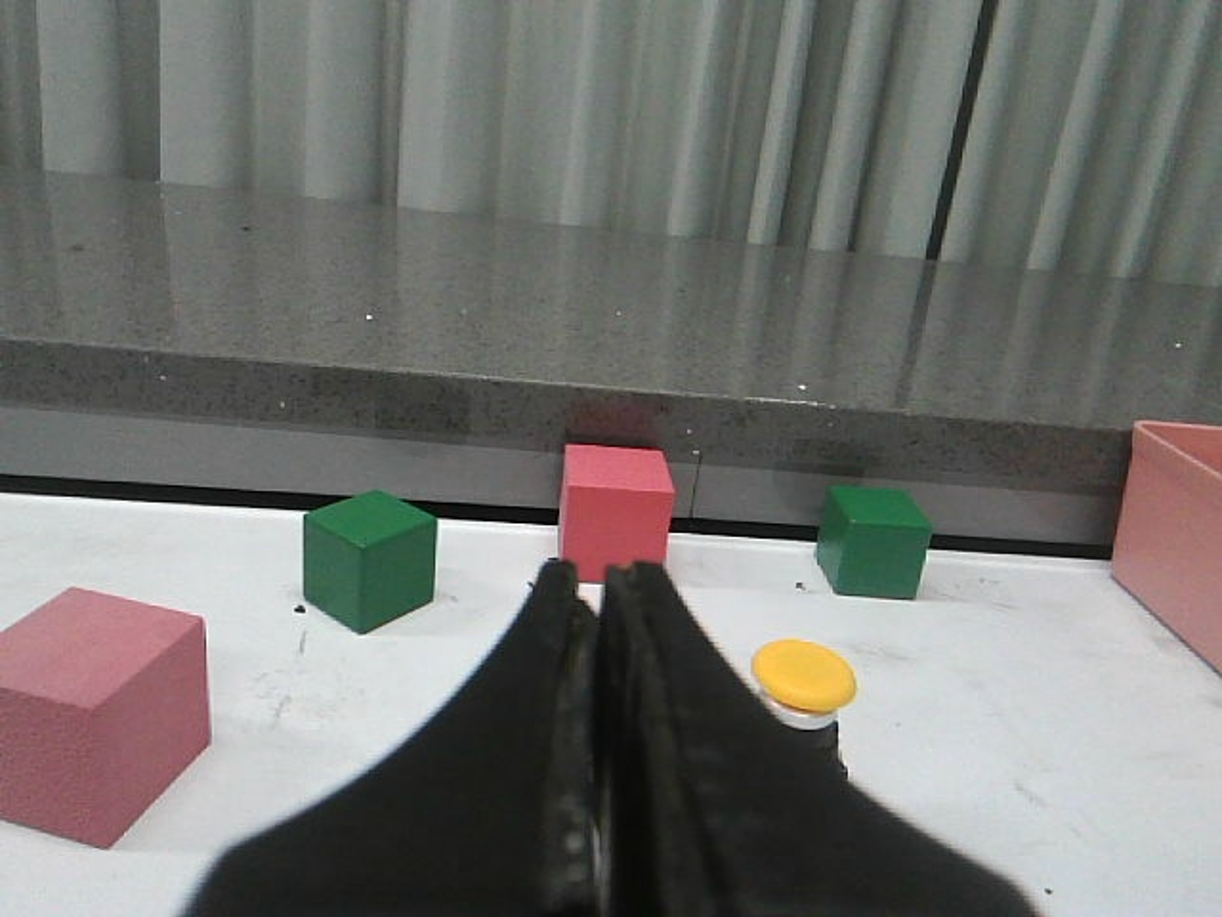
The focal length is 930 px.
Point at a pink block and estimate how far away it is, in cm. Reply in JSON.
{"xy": [92, 707], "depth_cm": 30.7}
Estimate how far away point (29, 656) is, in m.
0.328
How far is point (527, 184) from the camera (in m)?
1.169
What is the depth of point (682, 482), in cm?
59.5
